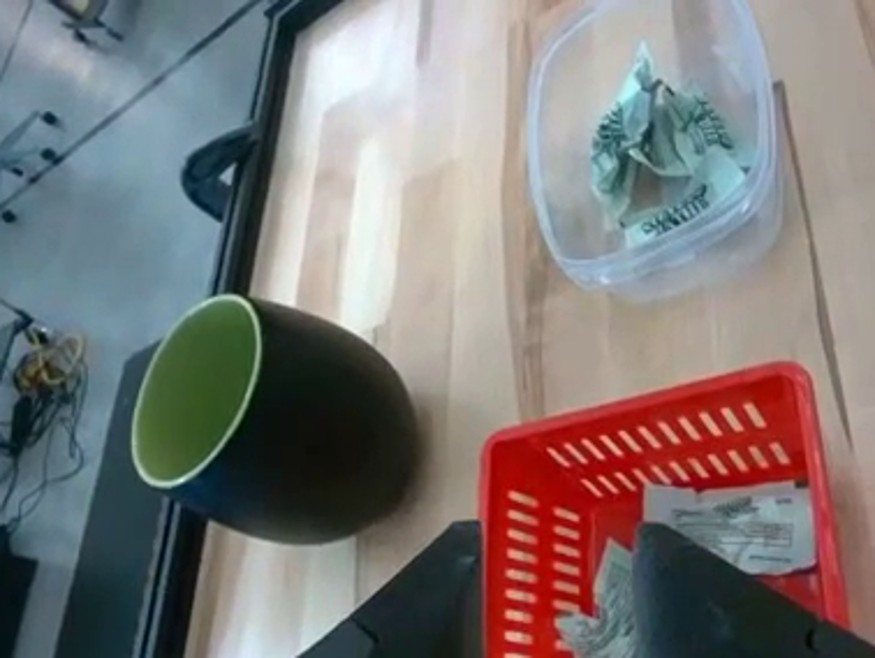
Measured across, the dark green cup comes to 12.9 cm.
The range from the camera to the red basket is 26.0 cm.
The Euclidean distance from the dark green cup at column 267, row 418 to the red basket at column 674, row 464 measures 15.2 cm.
